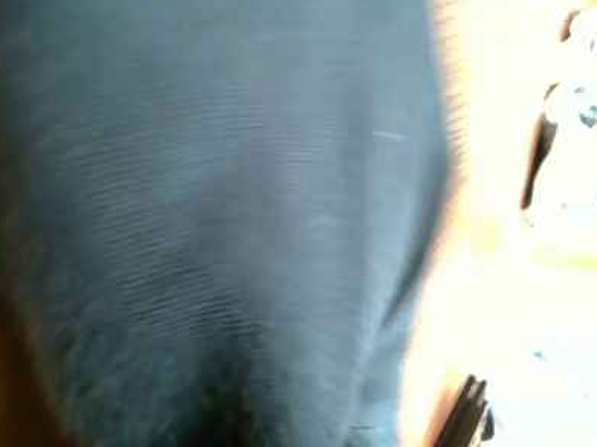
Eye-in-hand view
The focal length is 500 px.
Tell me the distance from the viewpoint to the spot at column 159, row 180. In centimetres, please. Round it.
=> 12 centimetres
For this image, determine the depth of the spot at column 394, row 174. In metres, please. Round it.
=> 0.26 metres
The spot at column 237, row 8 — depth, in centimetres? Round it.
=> 13 centimetres
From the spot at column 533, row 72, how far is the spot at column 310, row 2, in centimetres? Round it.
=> 45 centimetres
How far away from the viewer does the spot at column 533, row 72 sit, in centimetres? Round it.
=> 54 centimetres
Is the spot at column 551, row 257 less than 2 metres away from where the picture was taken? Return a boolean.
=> true
